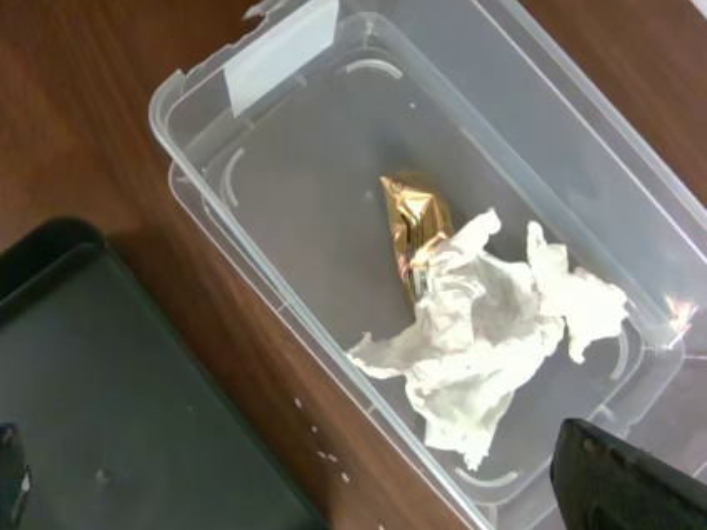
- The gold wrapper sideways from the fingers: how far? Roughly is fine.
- 3in right
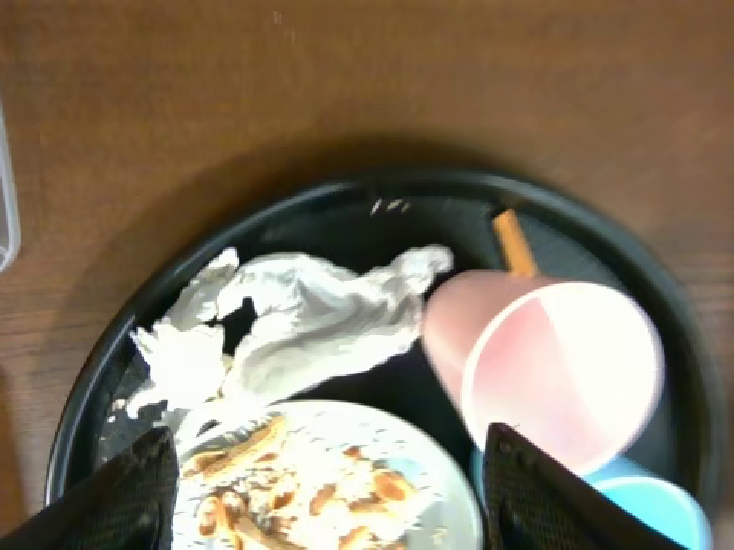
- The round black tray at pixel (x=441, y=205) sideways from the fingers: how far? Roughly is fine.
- 2in right
